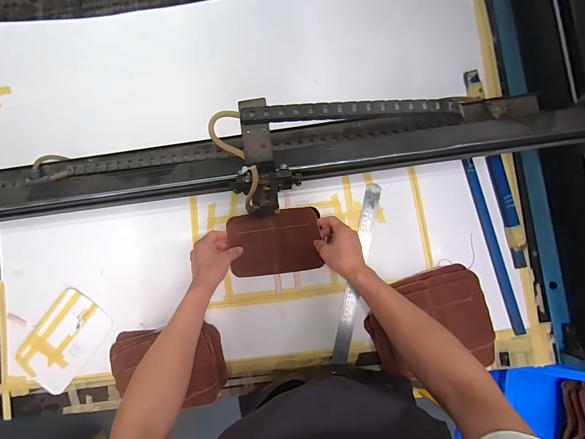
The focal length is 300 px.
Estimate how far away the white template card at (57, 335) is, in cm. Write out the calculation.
Edge pixels: (93, 301), (32, 380)
True size: about 21.4 cm
Apparent size = sqrt((93 - 32)^2 + (380 - 301)^2) = 100 px
Depth = focal length * true size / apparent size = 300 * 21.4 / 100 = 64.2 cm
